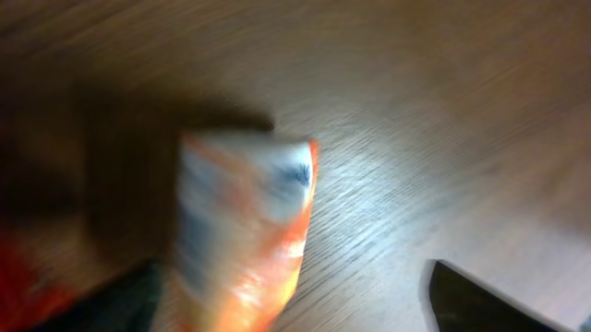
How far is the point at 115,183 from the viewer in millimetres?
113

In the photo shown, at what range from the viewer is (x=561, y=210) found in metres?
0.28

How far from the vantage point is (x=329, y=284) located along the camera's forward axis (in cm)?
17.6

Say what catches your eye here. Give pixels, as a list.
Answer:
- small orange-and-white packet (245,231)

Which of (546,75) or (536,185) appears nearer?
(546,75)

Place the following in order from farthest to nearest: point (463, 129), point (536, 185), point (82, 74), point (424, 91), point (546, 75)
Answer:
point (536, 185) → point (546, 75) → point (463, 129) → point (424, 91) → point (82, 74)

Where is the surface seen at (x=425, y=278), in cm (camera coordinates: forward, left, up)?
(21.7, -9.6, -8.3)

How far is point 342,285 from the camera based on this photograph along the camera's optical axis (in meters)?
0.18

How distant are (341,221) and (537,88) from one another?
6.90 inches

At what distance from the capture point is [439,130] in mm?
178

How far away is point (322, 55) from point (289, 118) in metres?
0.03

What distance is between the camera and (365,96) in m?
0.15

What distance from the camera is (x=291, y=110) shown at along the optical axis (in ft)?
0.44

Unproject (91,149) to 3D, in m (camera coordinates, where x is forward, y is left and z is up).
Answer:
(0.106, 0.072, 0.005)

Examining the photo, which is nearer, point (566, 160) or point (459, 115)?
point (459, 115)

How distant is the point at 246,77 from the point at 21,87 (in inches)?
2.88

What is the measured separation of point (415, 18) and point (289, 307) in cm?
16.7

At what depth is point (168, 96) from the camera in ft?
0.37
